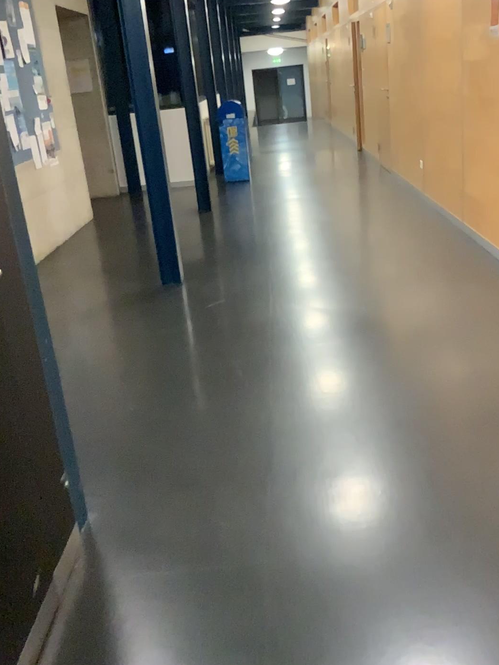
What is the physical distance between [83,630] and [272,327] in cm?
252

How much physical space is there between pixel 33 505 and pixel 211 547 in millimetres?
604

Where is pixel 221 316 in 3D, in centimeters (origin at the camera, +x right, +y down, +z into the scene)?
(-17, -10, 467)

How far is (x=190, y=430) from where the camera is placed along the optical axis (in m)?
3.25

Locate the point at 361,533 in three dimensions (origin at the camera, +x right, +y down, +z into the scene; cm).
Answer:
(35, 64, 239)

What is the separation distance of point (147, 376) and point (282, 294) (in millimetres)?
1384

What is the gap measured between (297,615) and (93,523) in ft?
2.90

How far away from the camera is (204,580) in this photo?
226 centimetres

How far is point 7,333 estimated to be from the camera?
205 centimetres

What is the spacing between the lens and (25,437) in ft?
6.88

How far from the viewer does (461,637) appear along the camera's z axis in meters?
1.91

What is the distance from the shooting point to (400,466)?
277 cm

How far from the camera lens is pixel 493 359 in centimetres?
361

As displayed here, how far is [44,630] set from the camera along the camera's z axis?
2099mm

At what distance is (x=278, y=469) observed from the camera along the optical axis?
2.86 meters

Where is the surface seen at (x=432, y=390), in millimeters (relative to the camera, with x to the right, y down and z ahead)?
(812, 261, 3352)

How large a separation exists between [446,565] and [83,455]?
1.56 metres
